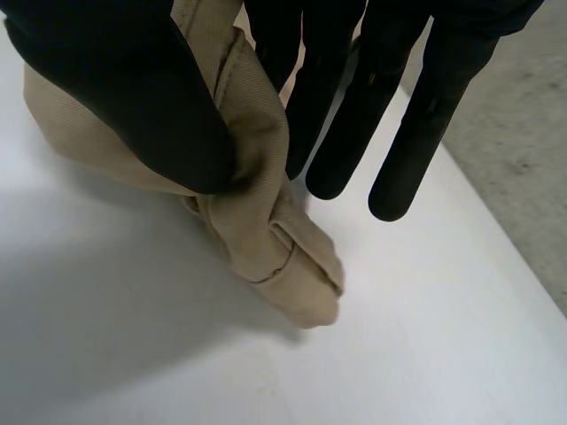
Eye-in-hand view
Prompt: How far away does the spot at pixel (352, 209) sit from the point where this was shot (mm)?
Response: Around 371 mm.

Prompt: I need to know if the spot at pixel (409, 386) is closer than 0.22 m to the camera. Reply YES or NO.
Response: NO.

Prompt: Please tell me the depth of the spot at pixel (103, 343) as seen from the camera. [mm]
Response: Around 195 mm.

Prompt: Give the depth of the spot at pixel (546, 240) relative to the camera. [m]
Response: Around 0.513 m.

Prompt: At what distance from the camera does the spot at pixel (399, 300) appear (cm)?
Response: Around 33.5 cm.

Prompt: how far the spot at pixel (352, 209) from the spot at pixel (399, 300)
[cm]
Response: Around 10.2 cm.

